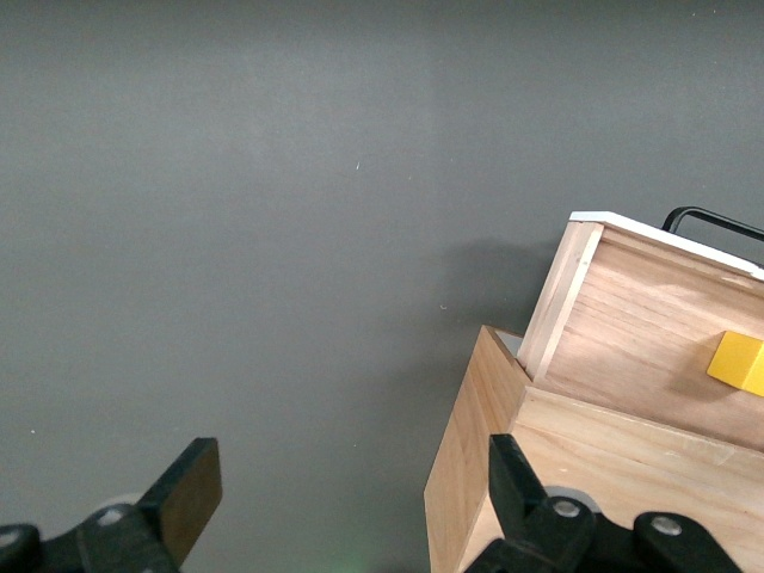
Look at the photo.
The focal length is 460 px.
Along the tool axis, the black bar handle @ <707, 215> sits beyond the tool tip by 0.271 m.
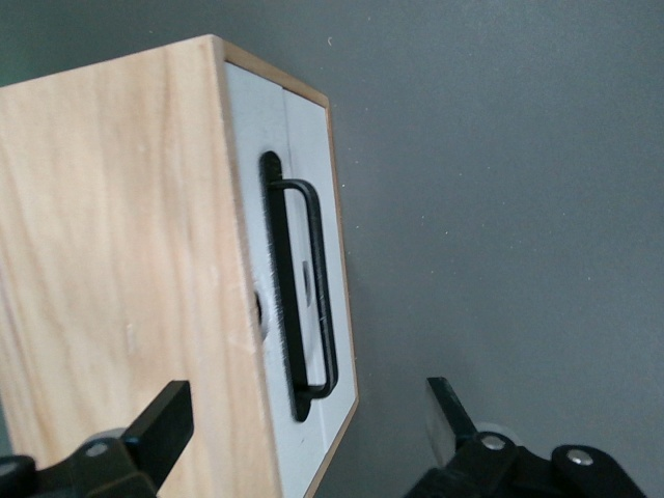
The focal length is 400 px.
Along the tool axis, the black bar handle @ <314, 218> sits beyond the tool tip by 0.124 m.
